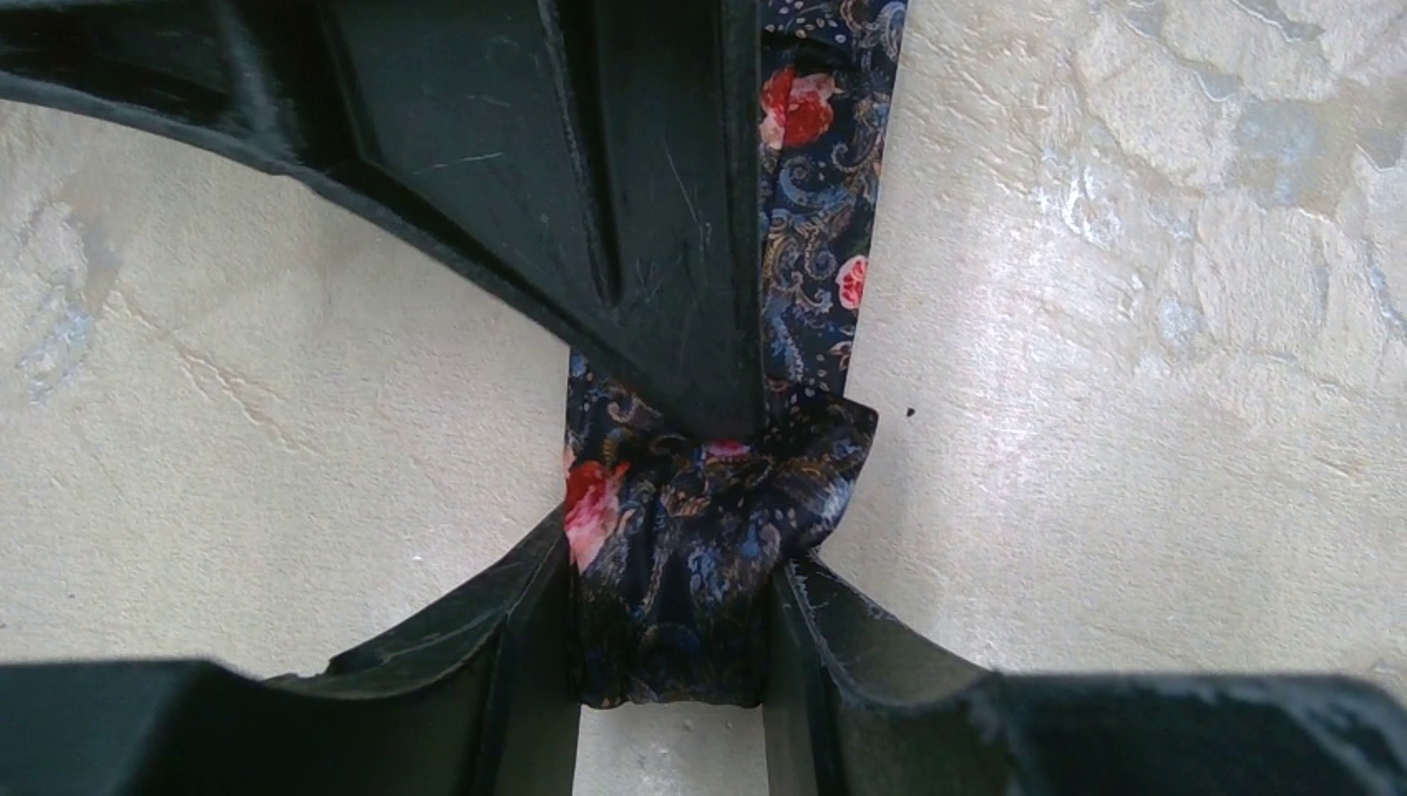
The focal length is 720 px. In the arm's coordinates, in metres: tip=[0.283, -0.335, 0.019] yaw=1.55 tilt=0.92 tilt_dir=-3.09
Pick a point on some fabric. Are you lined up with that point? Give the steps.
Fabric: pixel (691, 509)
Where the gripper would land if it went straight down: (676, 518)
Error right in the image ≈ 0.005 m
Error up in the image ≈ 0.004 m
Image right, in the arm's axes = (cos(yaw), sin(yaw)) = (cos(1.55), sin(1.55)) = (0.021, 1.000)
Image up, in the arm's axes = (-sin(yaw), cos(yaw)) = (-1.000, 0.021)
Move = error right · image right + error up · image up = 0.005 · (0.021, 1.000) + 0.004 · (-1.000, 0.021) = (-0.004, 0.005) m
New position = tip + move = (0.283, -0.335) + (-0.004, 0.005) = (0.279, -0.330) m
Length of the move = √((-0.004)² + 0.005²) = 0.006 m
Lined up (within 0.02 m)? 0.006 < 0.02, so yes
